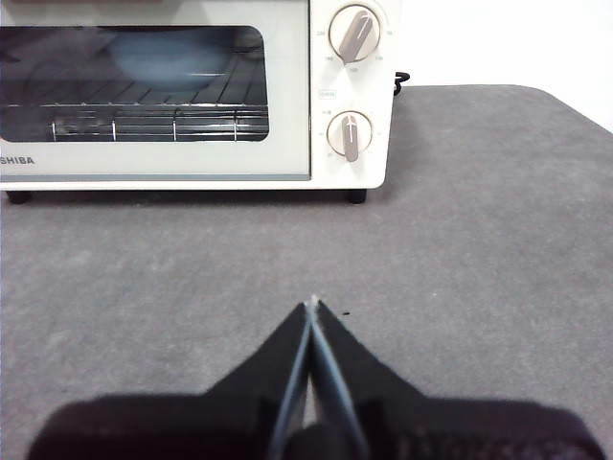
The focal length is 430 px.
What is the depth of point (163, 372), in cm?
25.0
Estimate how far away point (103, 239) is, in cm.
35.6
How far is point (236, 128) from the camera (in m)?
0.351
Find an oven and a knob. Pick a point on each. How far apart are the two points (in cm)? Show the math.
Oven: pixel (141, 124), depth ≈ 34.8 cm
Knob: pixel (354, 28), depth ≈ 30.2 cm
Difference across the image ≈ 17.6 cm
Depth difference = 34.8 - 30.2 = 4.6 cm
Total distance = sqrt(difference across the image^2 + depth difference^2) = sqrt(17.6^2 + 4.6^2) = 18.2 cm
